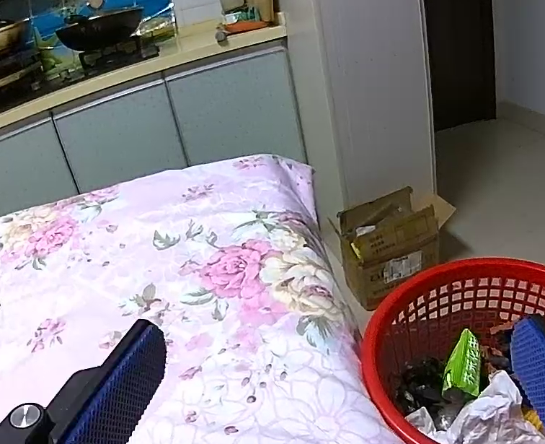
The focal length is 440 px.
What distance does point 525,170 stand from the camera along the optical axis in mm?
1735

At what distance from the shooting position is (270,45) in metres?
1.273

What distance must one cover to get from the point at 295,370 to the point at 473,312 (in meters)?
0.191

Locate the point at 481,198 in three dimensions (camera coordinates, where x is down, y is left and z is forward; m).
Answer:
(-0.091, -0.828, 1.626)

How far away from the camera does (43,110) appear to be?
1169 mm

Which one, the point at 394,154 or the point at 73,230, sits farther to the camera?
the point at 394,154

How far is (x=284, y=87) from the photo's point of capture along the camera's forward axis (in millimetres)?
1345

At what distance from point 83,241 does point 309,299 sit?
1.027 ft

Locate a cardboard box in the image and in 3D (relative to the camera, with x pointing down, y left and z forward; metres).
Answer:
(390, 242), at (0.056, -0.319, 1.180)

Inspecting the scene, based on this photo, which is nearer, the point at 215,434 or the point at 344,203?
the point at 215,434

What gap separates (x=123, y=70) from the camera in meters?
1.195

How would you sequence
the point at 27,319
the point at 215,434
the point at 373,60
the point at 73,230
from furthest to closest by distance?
the point at 373,60, the point at 73,230, the point at 27,319, the point at 215,434

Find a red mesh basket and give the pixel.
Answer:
(494, 299)

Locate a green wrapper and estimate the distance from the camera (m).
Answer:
(462,362), 0.304 m

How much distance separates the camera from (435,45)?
2058 mm

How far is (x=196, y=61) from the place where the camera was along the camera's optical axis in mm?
1242

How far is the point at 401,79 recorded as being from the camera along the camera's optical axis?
1.143 metres

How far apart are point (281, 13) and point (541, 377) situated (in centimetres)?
132.2

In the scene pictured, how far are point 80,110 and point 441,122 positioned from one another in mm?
1851

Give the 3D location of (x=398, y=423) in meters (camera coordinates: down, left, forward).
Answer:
(0.125, -0.073, 0.245)
